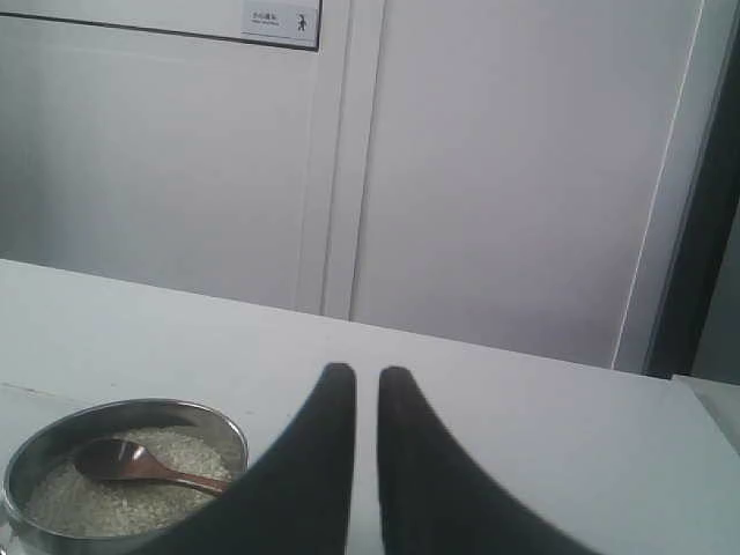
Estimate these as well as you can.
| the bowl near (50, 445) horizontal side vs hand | left |
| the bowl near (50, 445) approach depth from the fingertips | 8.3 inches |
